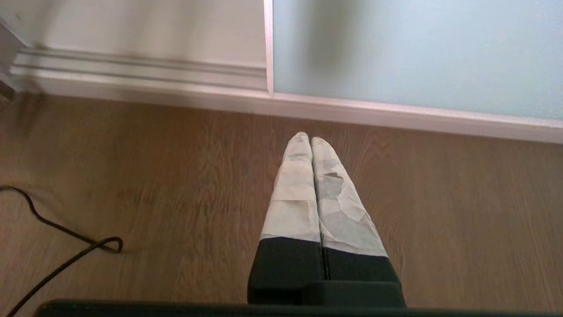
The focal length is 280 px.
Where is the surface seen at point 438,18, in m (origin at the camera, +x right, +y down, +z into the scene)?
(0.266, -0.241, 0.479)

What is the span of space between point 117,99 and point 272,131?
17.34 inches

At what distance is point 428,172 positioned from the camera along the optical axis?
75.4 cm

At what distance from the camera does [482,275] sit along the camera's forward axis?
65.9cm

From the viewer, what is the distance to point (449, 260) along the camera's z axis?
0.670 m

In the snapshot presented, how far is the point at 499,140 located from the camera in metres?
0.799

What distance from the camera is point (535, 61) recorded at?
565 millimetres

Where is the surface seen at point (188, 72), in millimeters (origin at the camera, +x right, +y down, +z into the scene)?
(-250, -229, 742)

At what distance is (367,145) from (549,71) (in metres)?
0.406

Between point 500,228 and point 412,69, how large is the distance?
1.528 feet

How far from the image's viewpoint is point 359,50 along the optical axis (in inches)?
22.00

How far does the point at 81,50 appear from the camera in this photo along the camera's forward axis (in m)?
0.751

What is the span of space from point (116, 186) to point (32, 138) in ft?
0.888

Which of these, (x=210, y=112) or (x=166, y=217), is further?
(x=210, y=112)

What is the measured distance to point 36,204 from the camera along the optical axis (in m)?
0.674

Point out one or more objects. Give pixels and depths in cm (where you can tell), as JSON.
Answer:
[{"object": "black cable", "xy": [71, 259]}, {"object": "ribbed silver floor track", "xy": [145, 76], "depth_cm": 73.2}]

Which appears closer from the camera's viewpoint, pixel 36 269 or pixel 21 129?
pixel 36 269

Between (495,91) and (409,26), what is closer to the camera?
(409,26)
